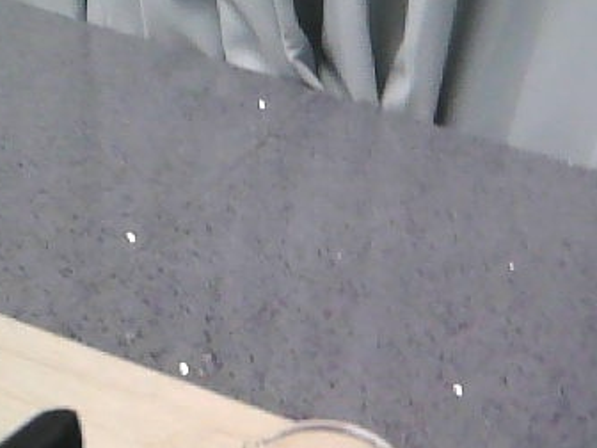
Tell me which of the surface at (409,24) and the surface at (498,424) sits nearer to the lens. Answer: the surface at (498,424)
Tell me which of the surface at (509,338) and the surface at (393,93) sits nearer to the lens. Answer: the surface at (509,338)
Tell me which of the surface at (443,342) and the surface at (469,56) sits nearer to the lens. Answer: the surface at (443,342)
